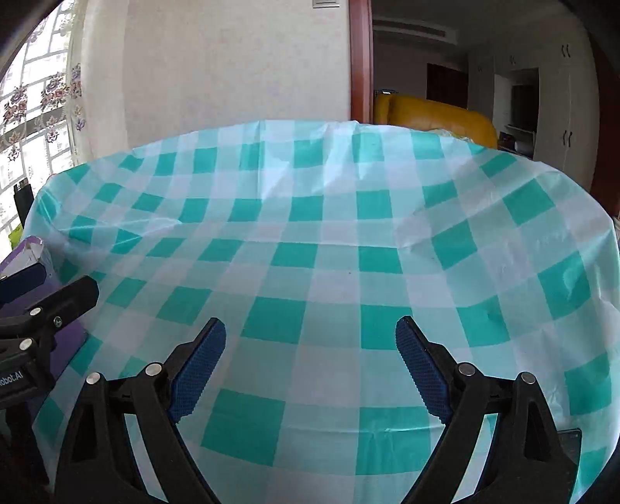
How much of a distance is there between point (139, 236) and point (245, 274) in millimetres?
280

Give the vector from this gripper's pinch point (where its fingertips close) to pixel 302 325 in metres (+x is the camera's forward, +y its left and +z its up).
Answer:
(0.101, 0.010, -0.031)

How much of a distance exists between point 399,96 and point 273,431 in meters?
1.521

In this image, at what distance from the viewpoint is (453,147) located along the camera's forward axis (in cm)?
35.3

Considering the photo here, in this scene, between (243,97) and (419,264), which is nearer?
(419,264)

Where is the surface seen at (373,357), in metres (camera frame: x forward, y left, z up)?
(0.197, -0.056, -0.090)

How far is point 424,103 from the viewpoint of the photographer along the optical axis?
1051mm

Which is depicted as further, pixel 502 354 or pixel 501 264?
pixel 501 264

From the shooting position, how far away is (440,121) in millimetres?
1039

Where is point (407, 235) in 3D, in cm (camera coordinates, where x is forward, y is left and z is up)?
(33.7, -14.3, 3.3)

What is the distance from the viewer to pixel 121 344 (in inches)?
7.64

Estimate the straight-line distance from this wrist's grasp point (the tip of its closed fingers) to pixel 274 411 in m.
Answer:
0.093

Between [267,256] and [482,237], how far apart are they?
0.281 meters

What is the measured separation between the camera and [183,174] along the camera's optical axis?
44.9 cm

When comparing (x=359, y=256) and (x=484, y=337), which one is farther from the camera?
(x=359, y=256)

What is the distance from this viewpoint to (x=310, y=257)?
323 mm

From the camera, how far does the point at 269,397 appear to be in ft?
0.549

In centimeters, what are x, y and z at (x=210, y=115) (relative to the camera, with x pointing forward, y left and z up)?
(76.1, 40.0, 56.1)

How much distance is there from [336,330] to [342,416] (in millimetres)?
89

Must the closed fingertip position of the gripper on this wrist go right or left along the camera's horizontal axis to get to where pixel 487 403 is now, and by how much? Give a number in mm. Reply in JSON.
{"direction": "right", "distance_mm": 52}

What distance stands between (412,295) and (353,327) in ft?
0.283

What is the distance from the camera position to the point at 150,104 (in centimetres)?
66.5

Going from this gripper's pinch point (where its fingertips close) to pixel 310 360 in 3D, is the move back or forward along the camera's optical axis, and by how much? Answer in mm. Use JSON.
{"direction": "forward", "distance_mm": 68}

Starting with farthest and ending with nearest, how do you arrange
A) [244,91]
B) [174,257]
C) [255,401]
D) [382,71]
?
1. [382,71]
2. [244,91]
3. [174,257]
4. [255,401]

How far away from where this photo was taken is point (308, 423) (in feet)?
0.490

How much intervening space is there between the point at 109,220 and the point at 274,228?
33.9 centimetres

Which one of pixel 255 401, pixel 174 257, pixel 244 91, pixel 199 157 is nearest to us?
pixel 255 401
